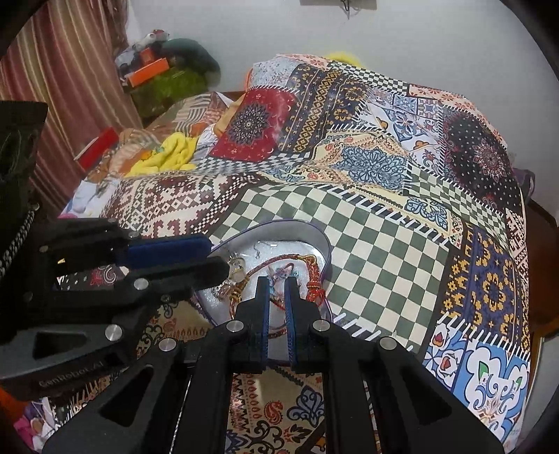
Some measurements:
Q: What is the distance between the camera and point (295, 281)?
A: 6 centimetres
B: 12 centimetres
A: B: 12 centimetres
Q: Tell me whether point (165, 281) is closer to the camera than point (417, 252).
A: Yes
B: No
A: A: Yes
Q: Which has the larger depth value, point (425, 228) or point (161, 94)?
A: point (161, 94)
B: point (425, 228)
A: A: point (161, 94)
